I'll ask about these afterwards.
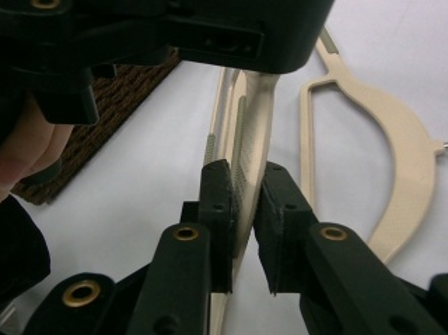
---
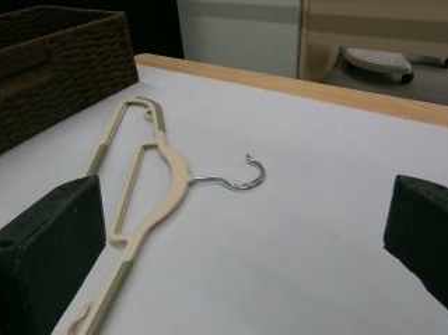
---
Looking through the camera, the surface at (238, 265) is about 0.250 metres away.
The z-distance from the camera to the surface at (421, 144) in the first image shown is 0.173 metres.
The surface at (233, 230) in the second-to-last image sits 0.081 metres from the camera.
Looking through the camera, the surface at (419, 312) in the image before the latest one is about 0.050 metres away.
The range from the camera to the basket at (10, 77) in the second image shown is 0.385 metres.
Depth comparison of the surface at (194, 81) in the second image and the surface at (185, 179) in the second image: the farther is the surface at (194, 81) in the second image.
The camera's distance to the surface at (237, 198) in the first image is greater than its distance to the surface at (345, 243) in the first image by 0.023 metres.
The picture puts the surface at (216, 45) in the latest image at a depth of 1.672 metres.
